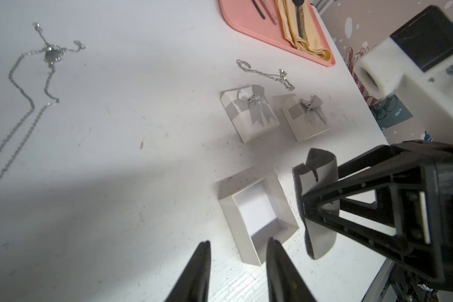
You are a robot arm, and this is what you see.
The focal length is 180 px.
* **estimated depth of the silver bow at 313,104 (centimeters):** 33.6
* **the box at 258,213 from gripper fingertips (centimeters):** 15.1
* **required lateral move for the silver bow at 313,104:** right
